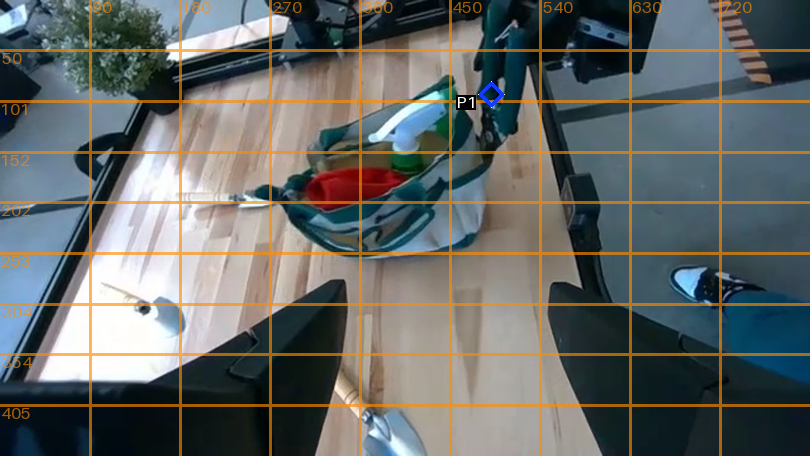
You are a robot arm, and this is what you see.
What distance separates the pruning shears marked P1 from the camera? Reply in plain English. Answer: The depth is 33.2 centimeters.
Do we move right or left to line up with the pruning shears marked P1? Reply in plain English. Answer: Right, as far as I can tell.
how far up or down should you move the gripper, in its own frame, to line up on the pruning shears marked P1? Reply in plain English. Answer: Target offset 4.7 centimeters up.
